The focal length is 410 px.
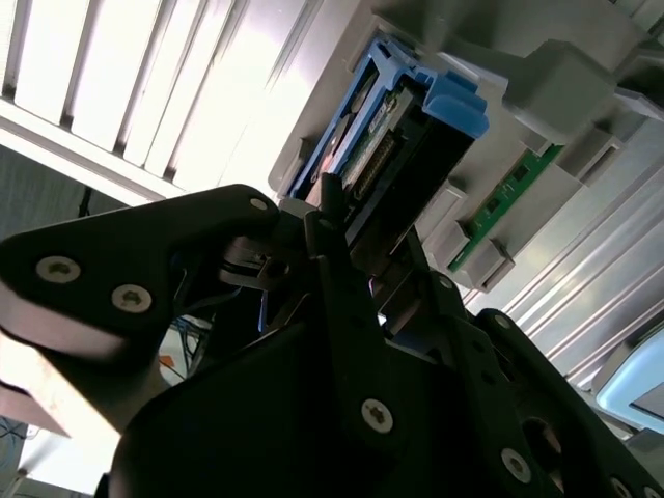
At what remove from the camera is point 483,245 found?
0.336 meters

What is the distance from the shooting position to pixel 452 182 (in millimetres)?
310

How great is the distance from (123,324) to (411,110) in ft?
0.312

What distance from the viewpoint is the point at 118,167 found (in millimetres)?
316

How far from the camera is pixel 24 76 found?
0.929 ft

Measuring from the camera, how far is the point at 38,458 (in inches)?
65.01

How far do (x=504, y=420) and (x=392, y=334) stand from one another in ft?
0.172

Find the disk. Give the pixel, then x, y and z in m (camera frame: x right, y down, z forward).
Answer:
(415, 135), at (0.024, -0.032, 0.117)

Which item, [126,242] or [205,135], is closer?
[126,242]

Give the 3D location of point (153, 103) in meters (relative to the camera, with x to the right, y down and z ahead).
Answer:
(-0.127, -0.103, 0.292)

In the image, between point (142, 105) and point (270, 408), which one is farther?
point (142, 105)

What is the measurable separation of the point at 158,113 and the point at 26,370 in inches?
10.45

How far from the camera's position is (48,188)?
122.3cm

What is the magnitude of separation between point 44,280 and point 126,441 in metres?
0.029

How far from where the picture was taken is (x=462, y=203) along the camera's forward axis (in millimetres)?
319

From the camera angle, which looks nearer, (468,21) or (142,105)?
(468,21)

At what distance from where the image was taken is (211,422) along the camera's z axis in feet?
0.200

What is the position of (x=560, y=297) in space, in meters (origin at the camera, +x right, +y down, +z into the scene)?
(0.211, 0.047, 0.375)
